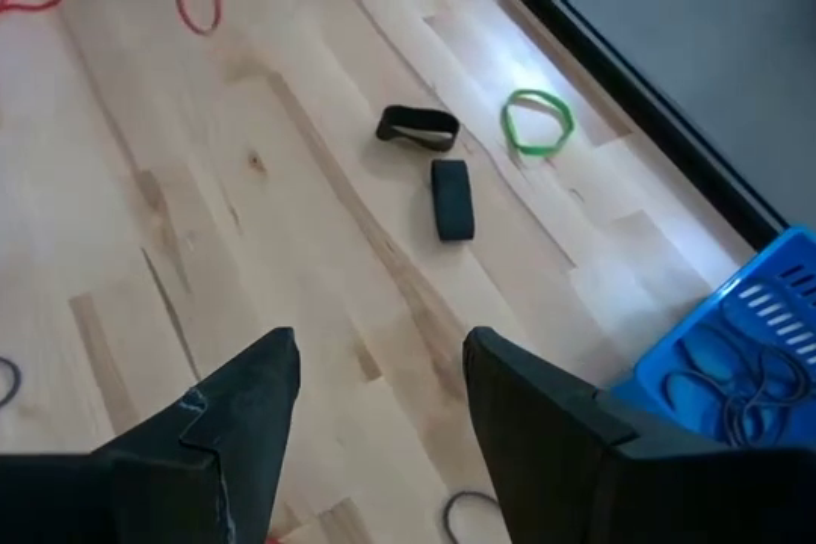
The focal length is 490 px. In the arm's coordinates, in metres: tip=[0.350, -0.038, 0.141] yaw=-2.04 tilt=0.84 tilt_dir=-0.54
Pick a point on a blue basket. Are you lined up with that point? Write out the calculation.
Blue basket: at (769, 302)
Where the gripper would land, going straight down: (339, 445)
Gap right in the image ≈ 0.258 m
Gap up in the image ≈ 0.082 m
Image right, in the arm's axes = (cos(yaw), sin(yaw)) = (cos(-2.04), sin(-2.04)) = (-0.452, -0.892)
Image up, in the arm's axes = (-sin(yaw), cos(yaw)) = (0.892, -0.452)
Move = gap right × image right + gap up × image up = 0.258 × (-0.452, -0.892) + 0.082 × (0.892, -0.452) = (-0.043, -0.267) m
Goal = tip + move = (0.350, -0.038) + (-0.043, -0.267) = (0.307, -0.305) m
Distance to move = √((-0.043)² + (-0.267)²) = 0.270 m
Lined up (within 0.02 m)? 0.270 ≥ 0.02, so no
